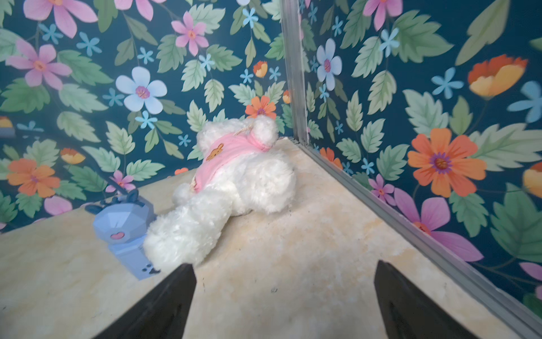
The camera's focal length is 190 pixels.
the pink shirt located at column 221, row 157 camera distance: 296 mm.
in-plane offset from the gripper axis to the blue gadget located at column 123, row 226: Left 178 mm, down 66 mm.
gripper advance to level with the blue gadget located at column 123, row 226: 101 mm.
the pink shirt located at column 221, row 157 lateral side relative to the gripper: Left.
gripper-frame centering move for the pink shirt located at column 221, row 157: Left 90 mm, down 33 mm.
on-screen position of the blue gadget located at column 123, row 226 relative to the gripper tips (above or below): Above.
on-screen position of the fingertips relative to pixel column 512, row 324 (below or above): Above.
